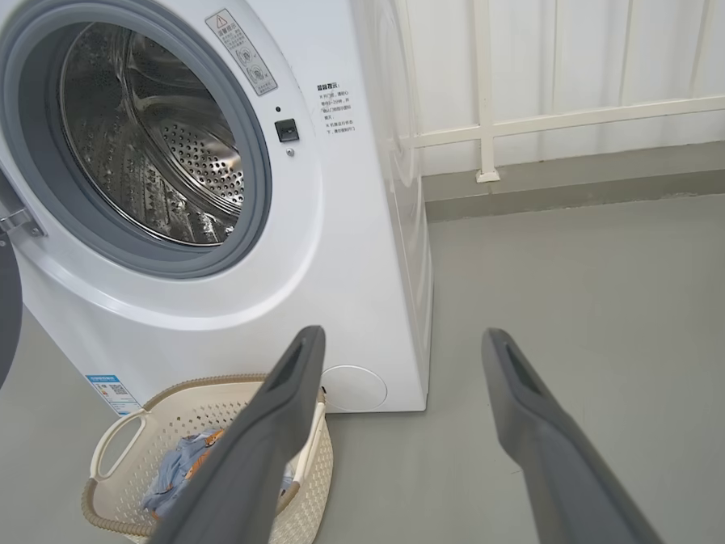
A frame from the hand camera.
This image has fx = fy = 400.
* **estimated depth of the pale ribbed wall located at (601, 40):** 987 millimetres
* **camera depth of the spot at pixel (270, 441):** 71 millimetres
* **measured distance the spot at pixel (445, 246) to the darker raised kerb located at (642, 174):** 579 millimetres
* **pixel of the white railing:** (642, 111)
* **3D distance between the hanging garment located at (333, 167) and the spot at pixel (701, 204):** Hanging garment not visible
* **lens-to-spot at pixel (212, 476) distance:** 64 millimetres
